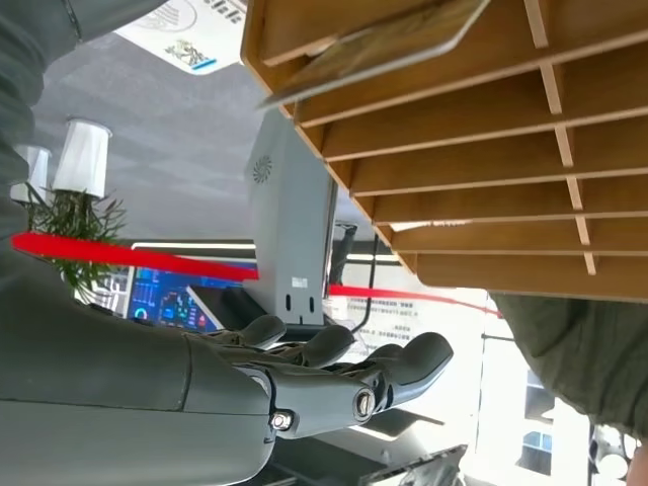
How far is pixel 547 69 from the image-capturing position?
0.443 ft

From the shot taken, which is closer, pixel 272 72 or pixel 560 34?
pixel 560 34

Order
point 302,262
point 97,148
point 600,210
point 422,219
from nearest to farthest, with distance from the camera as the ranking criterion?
1. point 600,210
2. point 422,219
3. point 302,262
4. point 97,148

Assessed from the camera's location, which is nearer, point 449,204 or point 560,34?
point 560,34

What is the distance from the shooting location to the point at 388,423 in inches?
231.05

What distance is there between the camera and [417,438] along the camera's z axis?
17.847 feet

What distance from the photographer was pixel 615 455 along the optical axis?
1.528 metres

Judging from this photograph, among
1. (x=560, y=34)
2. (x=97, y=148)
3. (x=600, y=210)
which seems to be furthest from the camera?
(x=97, y=148)

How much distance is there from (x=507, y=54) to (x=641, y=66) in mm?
41

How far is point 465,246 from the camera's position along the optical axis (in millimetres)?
230

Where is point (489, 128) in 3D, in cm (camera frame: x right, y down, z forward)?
(6.0, -4.2, 16.0)

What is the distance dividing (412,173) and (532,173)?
5.3 centimetres

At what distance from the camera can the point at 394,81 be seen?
164mm

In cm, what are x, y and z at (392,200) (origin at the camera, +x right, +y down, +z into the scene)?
(3.7, -2.3, 23.6)

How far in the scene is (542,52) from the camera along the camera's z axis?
0.132m

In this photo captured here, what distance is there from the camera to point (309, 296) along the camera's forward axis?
4.573 feet

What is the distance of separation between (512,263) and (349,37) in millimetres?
157

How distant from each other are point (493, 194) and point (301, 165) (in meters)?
1.240

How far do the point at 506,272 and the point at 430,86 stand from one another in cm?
13.0

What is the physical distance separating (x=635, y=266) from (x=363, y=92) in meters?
0.154

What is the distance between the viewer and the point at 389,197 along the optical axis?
0.781 ft

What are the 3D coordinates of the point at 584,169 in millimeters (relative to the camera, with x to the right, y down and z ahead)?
(95, -27, 160)

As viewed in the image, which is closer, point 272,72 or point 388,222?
point 272,72
